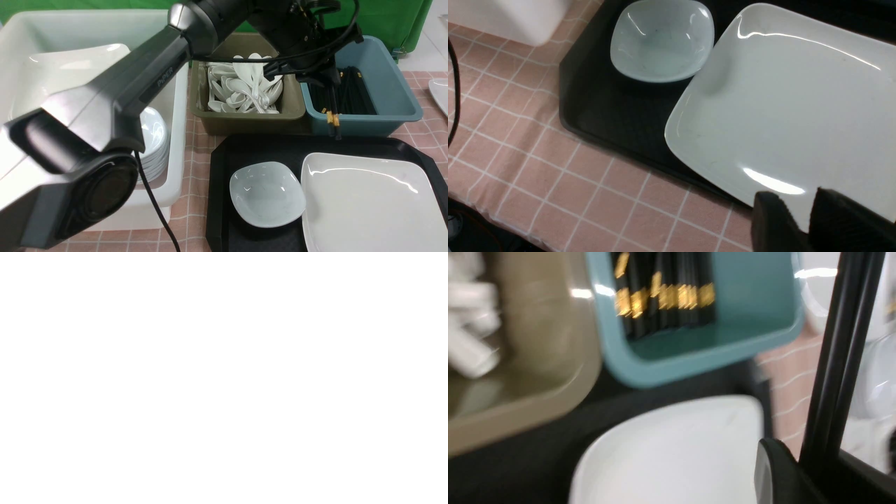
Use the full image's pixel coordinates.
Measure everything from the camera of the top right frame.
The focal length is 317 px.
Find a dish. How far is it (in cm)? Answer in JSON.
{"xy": [661, 39], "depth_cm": 42.4}
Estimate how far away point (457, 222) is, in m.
1.135
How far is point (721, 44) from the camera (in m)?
0.393
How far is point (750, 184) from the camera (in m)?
0.333
